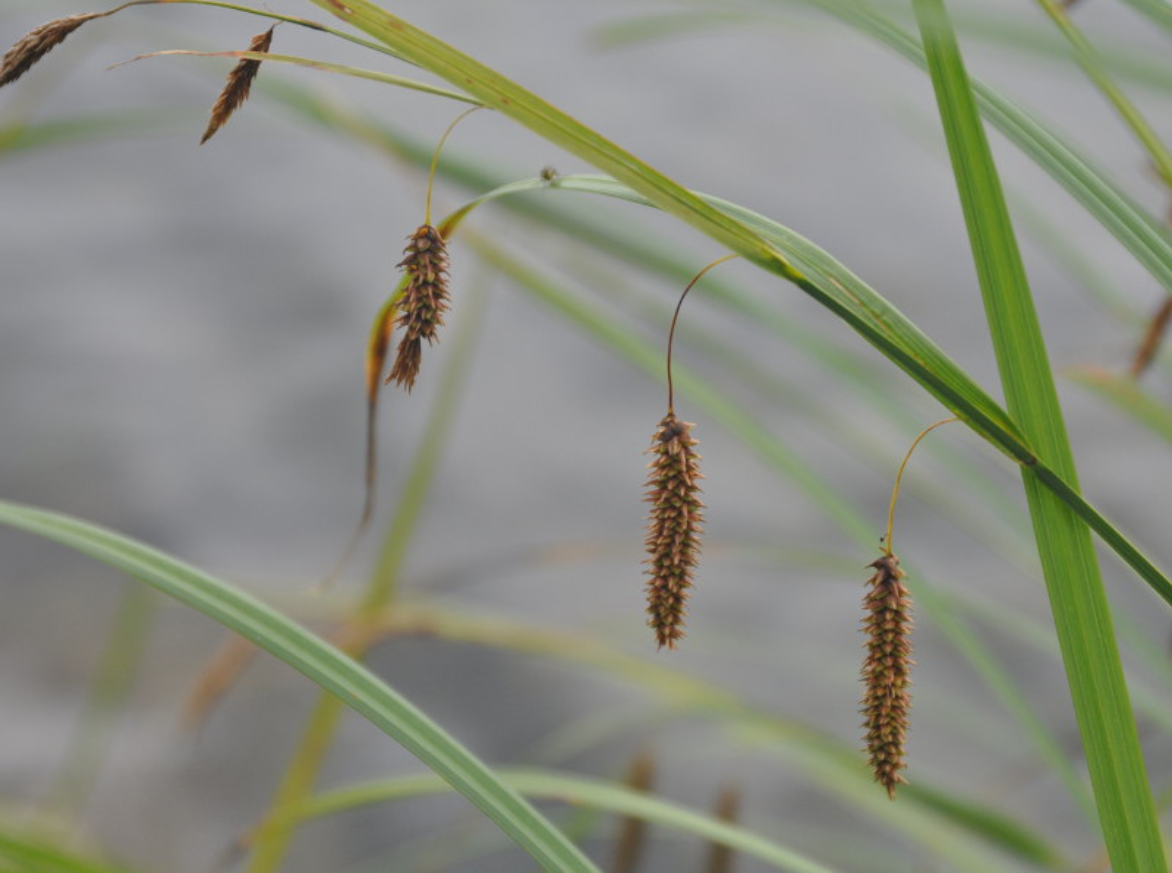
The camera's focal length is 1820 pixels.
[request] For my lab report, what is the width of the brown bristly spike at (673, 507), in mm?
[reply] 9 mm
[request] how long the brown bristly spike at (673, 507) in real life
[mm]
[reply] 54 mm
